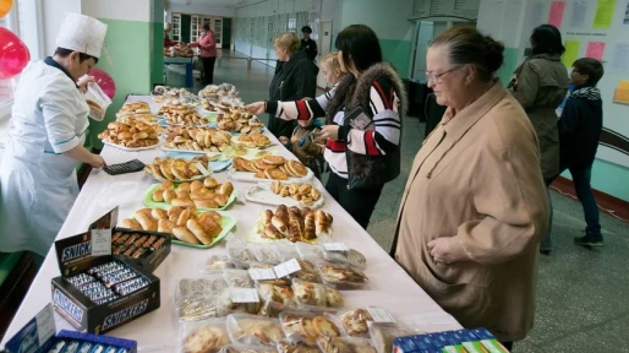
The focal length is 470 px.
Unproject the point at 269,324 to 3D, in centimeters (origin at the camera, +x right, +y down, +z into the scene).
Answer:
(-10, 34, 107)

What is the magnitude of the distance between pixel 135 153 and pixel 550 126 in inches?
115

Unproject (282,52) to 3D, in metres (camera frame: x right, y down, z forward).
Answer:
(-0.30, -1.12, 4.26)

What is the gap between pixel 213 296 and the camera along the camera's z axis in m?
1.18

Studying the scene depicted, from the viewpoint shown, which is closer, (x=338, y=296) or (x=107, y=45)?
(x=338, y=296)

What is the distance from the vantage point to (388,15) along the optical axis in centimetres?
1028

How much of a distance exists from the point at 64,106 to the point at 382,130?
1411 mm

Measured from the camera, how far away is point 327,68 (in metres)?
2.83

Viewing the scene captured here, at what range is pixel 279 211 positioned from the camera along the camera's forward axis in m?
1.77

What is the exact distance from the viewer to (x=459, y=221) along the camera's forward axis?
139 centimetres

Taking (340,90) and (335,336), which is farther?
(340,90)

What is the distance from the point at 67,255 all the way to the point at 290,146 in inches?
93.1

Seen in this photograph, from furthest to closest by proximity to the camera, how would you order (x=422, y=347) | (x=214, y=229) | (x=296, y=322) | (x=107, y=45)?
(x=107, y=45) → (x=214, y=229) → (x=296, y=322) → (x=422, y=347)

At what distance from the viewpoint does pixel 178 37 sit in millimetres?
25165

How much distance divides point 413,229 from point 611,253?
3.01 meters

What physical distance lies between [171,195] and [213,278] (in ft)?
2.35

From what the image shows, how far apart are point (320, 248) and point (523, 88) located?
2.63m

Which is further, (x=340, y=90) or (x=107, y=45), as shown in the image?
(x=107, y=45)

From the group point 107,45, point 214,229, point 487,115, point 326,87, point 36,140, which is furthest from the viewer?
point 326,87

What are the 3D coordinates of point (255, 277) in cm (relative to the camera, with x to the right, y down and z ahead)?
(-16, 27, 125)

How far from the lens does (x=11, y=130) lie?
7.18 feet

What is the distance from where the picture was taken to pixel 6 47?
2.62 metres

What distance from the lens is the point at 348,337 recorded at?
3.46 feet
